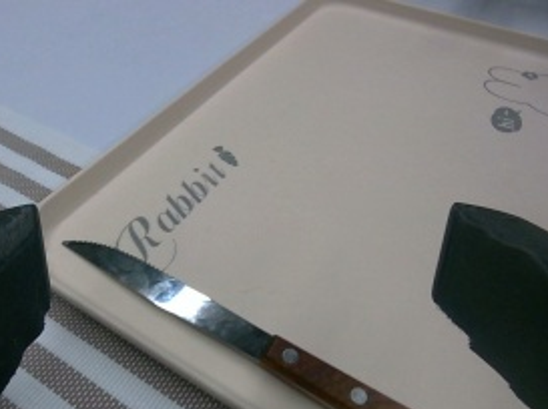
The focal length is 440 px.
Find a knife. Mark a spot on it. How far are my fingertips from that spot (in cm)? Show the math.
Where the fingertips would meet: at (249, 248), depth ≈ 11.2 cm
Knife: at (257, 339), depth ≈ 17.9 cm
Forward = object depth - fingertip depth = 17.9 - 11.2 = 6.7 cm
Right of the fingertips ≈ 0.9 cm
Down from the fingertips ≈ 3.9 cm
Total distance = sqrt(forward^2 + right^2 + down^2) = sqrt(6.7^2 + 0.9^2 + 3.9^2) = 7.8 cm
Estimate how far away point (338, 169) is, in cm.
25.3
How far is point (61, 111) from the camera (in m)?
0.285
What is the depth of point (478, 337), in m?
0.082
